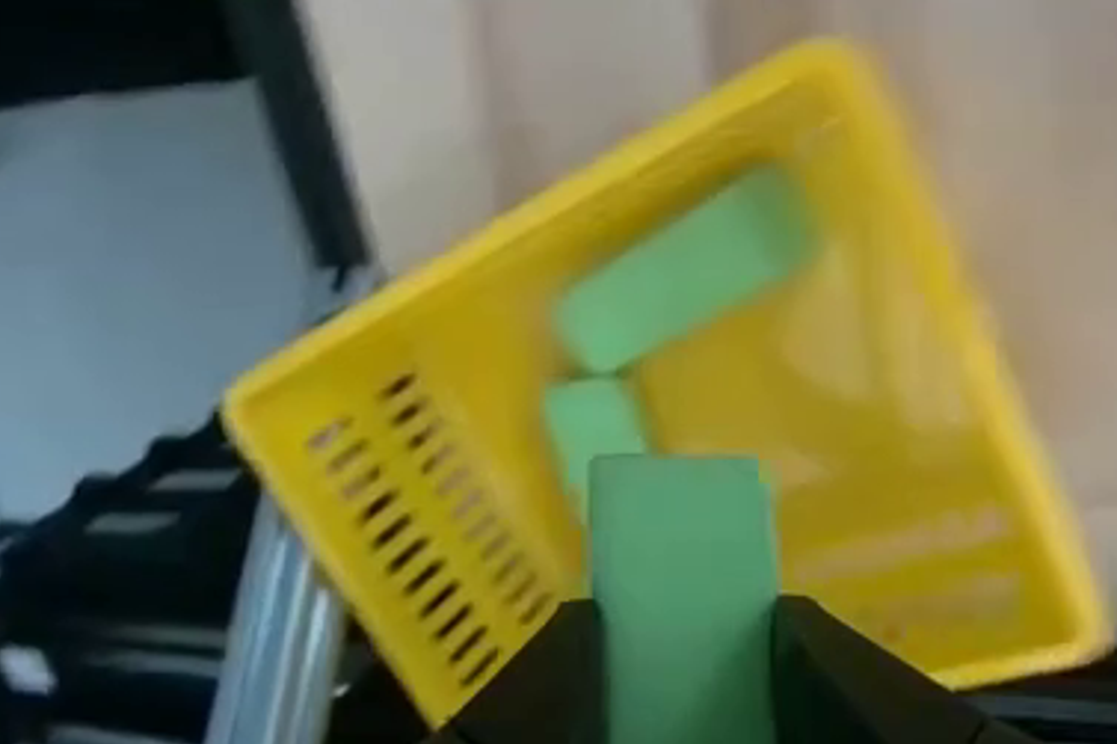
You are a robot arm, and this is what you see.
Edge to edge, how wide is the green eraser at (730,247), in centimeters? 2.1
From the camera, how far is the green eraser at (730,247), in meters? 0.200
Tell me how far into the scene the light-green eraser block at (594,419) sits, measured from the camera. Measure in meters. 0.232
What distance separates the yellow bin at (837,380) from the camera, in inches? 8.5
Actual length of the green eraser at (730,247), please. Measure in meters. 0.062
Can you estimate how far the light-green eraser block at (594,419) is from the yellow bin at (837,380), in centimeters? 5.7
